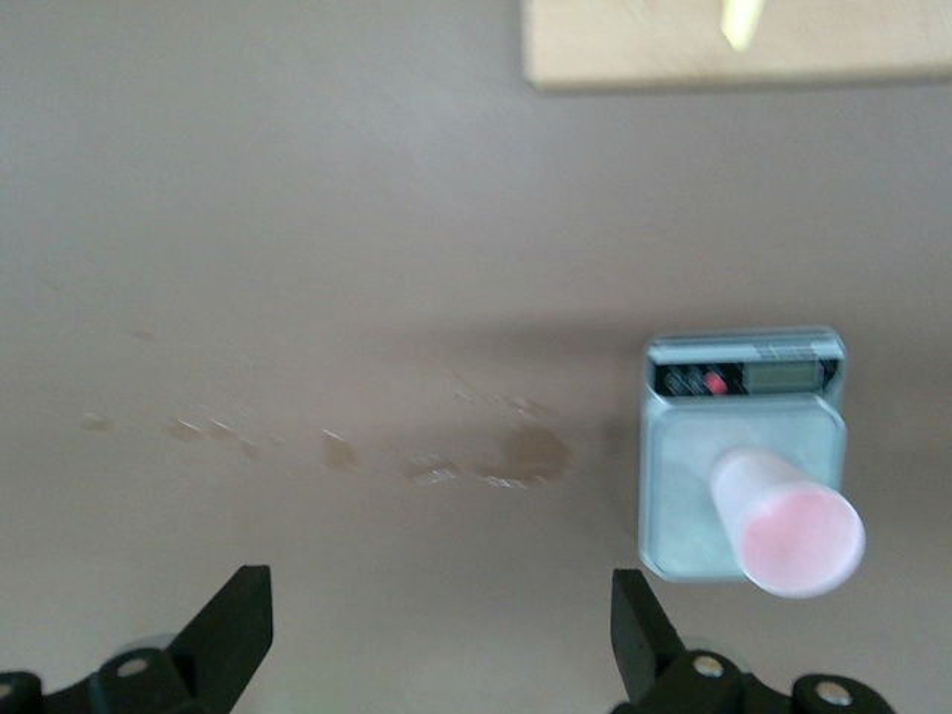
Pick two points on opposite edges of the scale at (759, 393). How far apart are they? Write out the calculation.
Physical size ≈ 15.2 cm
Edge pixels: (641, 451), (843, 455)
Size in the image = √((843 − 641)² + (455 − 451)²) = 202 px
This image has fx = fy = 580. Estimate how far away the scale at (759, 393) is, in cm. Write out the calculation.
Depth = focal length × physical size / size in the image = 580 × 15.2 / 202 = 43.6 cm
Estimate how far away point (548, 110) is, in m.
0.41
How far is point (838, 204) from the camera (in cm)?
41.6
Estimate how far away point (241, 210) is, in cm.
44.0
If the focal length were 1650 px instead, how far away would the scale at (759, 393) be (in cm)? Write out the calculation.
Depth = focal length × physical size / size in the image = 1650 × 15.2 / 202 = 124.2 cm
